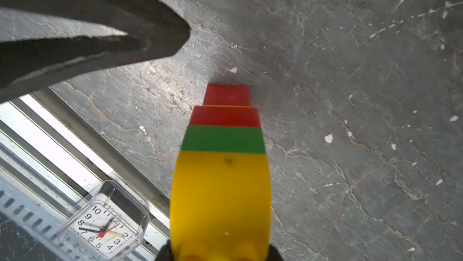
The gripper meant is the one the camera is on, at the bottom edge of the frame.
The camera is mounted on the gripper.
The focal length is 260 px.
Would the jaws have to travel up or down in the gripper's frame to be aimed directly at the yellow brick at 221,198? Shift up.
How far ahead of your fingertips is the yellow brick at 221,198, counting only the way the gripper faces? 5 millimeters in the pointing direction.
